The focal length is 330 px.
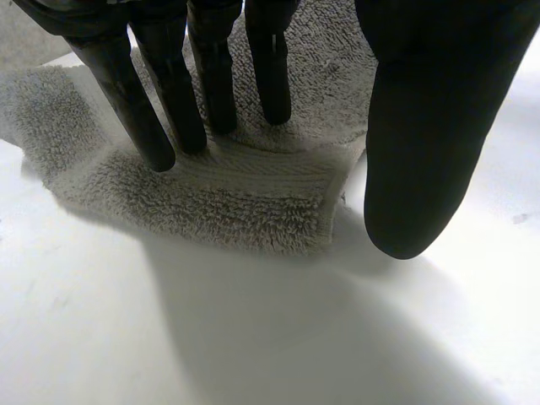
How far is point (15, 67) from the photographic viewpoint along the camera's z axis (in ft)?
2.023

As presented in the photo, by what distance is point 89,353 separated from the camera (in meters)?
0.144

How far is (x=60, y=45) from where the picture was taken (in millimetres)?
632
